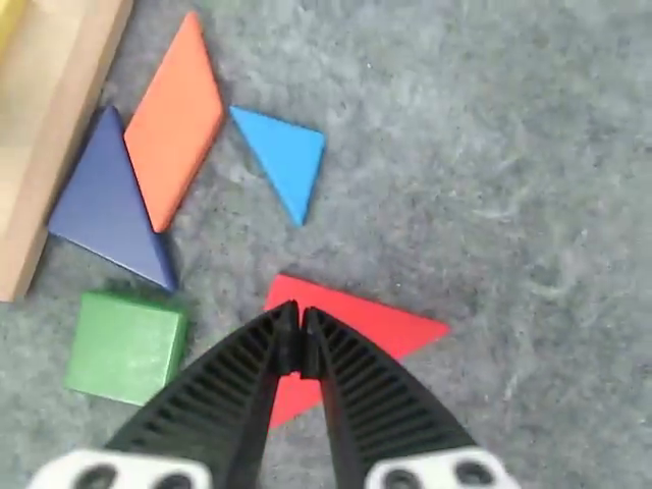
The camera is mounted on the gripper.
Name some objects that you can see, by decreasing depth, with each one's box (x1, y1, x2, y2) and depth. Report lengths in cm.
1. red triangle block: [265, 274, 449, 428]; 17.0 cm
2. dark blue triangle block: [230, 107, 325, 226]; 16.3 cm
3. wooden tray: [0, 0, 133, 302]; 16.0 cm
4. green square block: [65, 292, 187, 405]; 15.8 cm
5. dark blue triangle block: [48, 106, 177, 291]; 15.8 cm
6. orange parallelogram block: [124, 12, 224, 232]; 15.8 cm

